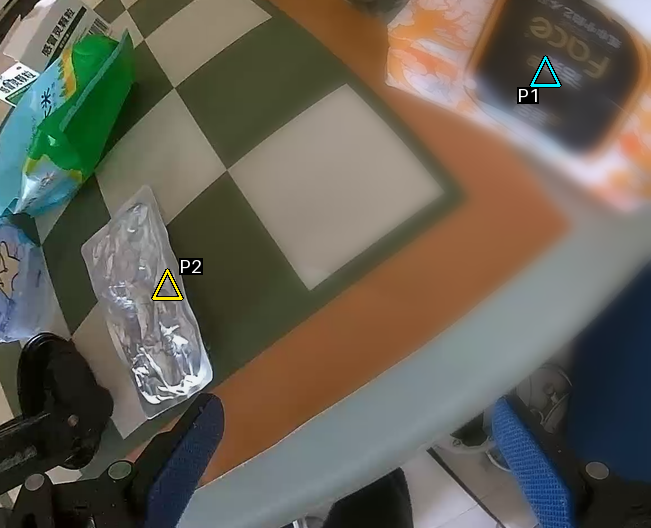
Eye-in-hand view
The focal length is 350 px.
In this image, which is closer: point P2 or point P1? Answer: Point P1.
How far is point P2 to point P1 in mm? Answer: About 205 mm.
